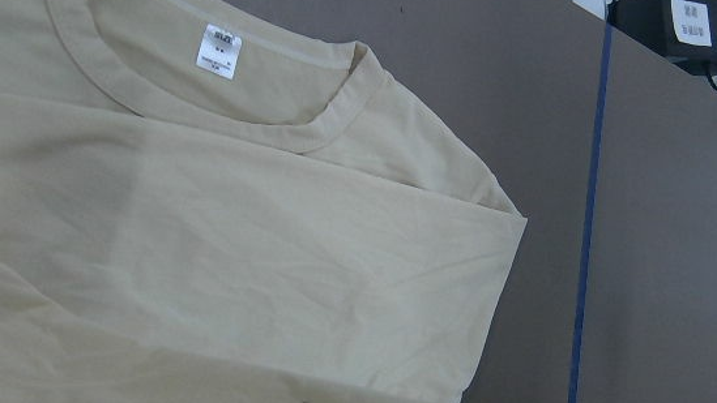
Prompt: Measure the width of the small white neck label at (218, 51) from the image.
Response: Approximately 2.0cm

